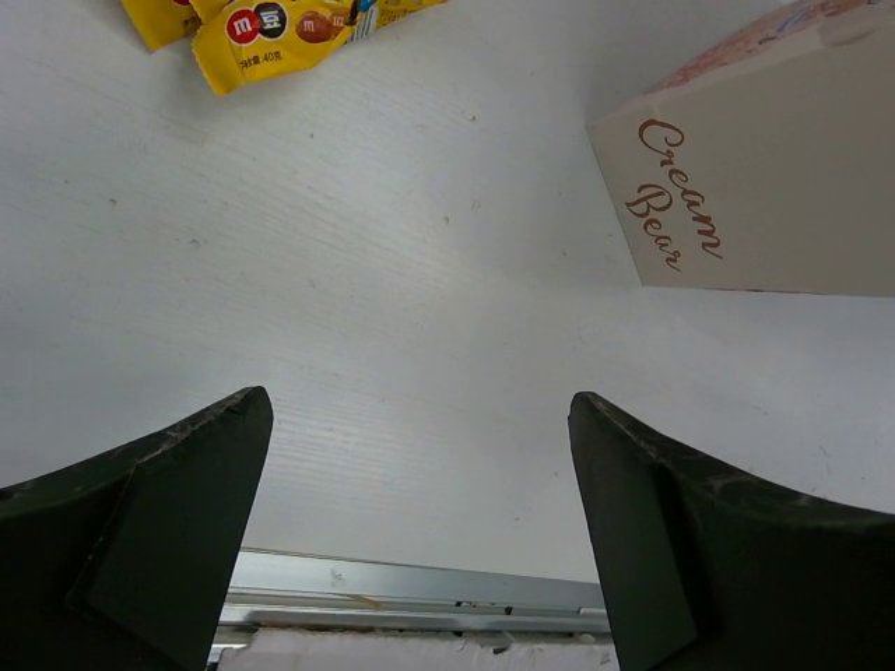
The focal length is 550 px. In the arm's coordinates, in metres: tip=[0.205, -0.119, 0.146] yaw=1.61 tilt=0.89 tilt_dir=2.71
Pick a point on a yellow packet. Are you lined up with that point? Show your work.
Yellow packet: pixel (256, 41)
Going straight down, the gripper lands at: (293, 347)
Error right in the picture ≈ -0.021 m
Error up in the picture ≈ 0.120 m
Picture right, in the arm's axes = (cos(yaw), sin(yaw)) = (cos(1.61), sin(1.61)) = (-0.039, 0.999)
Picture up, in the arm's axes = (-sin(yaw), cos(yaw)) = (-0.999, -0.039)
Move = error right * picture right + error up * picture up = -0.021 * (-0.039, 0.999) + 0.120 * (-0.999, -0.039) = (-0.119, -0.026) m
Target = tip + move = (0.205, -0.119) + (-0.119, -0.026) = (0.086, -0.145) m
Length of the move = sqrt((-0.119)^2 + (-0.026)^2) = 0.122 m
Lined up (within 0.02 m)? 0.122 >= 0.02, so no
